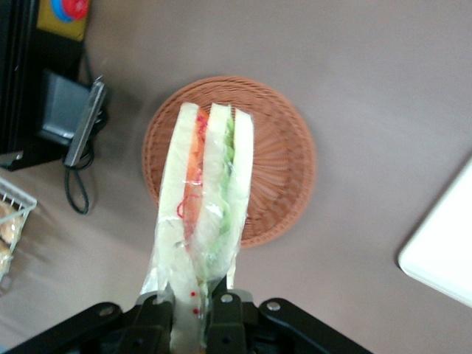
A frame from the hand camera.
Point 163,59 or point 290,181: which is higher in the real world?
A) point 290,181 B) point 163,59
A
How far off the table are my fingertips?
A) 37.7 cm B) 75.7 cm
A
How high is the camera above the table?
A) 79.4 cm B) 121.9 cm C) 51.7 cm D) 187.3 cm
C
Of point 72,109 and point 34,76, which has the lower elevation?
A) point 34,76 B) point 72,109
B
